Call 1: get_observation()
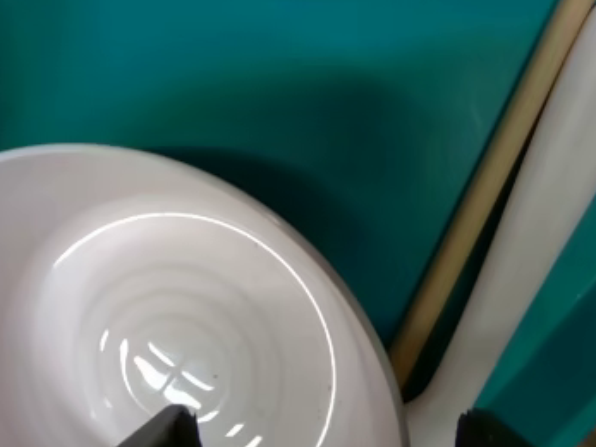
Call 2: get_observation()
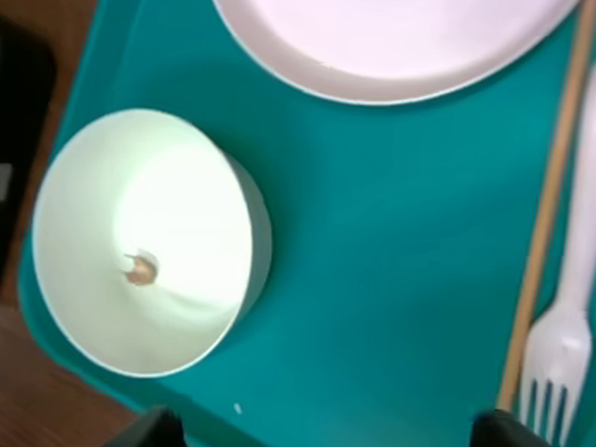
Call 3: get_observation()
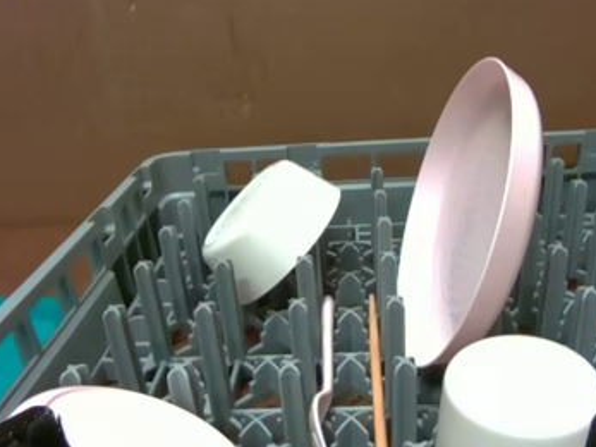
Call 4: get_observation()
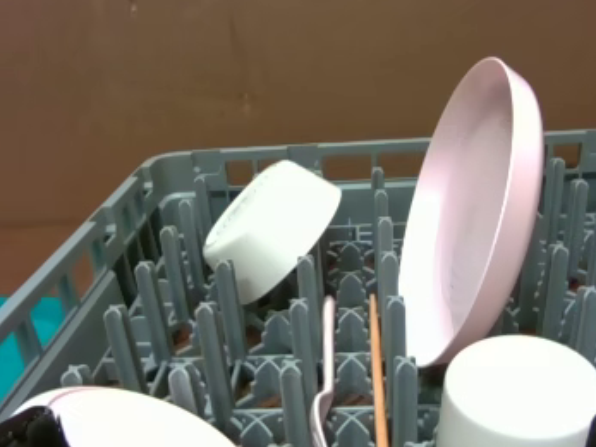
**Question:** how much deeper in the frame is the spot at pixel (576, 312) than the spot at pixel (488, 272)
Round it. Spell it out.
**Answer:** four inches

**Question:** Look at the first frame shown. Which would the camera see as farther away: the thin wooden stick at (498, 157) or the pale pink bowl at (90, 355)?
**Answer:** the pale pink bowl

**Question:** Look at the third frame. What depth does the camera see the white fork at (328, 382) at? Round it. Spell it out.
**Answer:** thirteen inches

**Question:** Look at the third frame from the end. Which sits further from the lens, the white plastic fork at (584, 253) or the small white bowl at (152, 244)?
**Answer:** the small white bowl

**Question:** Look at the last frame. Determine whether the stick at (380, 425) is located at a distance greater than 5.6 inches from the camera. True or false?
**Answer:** true

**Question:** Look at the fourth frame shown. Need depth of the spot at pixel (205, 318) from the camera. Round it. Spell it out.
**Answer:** twelve inches

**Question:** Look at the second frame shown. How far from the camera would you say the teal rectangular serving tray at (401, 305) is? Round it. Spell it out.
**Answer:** ten inches

